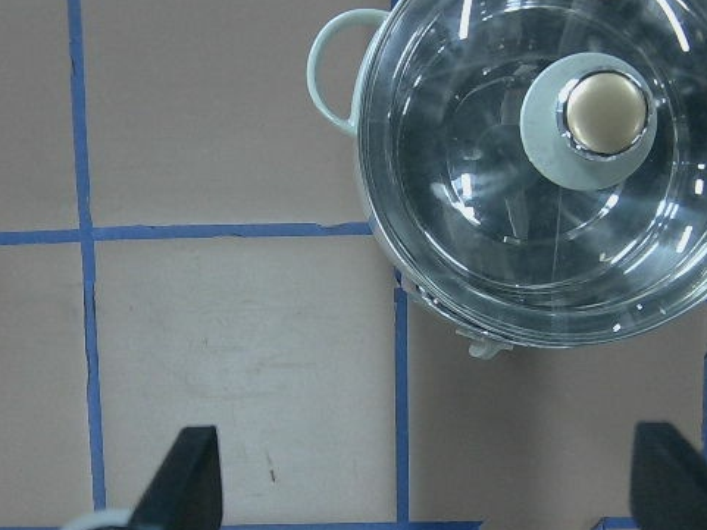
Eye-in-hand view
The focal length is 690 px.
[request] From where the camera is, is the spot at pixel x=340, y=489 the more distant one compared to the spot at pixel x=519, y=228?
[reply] yes
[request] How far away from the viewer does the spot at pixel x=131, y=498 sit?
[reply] 54.2 centimetres
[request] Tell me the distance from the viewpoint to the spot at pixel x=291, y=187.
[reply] 52.2 centimetres
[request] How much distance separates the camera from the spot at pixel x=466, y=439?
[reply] 53.2 centimetres
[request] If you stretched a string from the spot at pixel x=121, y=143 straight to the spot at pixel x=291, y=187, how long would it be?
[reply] 13.2 centimetres
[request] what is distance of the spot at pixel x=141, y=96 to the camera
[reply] 52.0 centimetres
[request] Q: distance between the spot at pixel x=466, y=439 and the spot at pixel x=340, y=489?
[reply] 10.6 centimetres
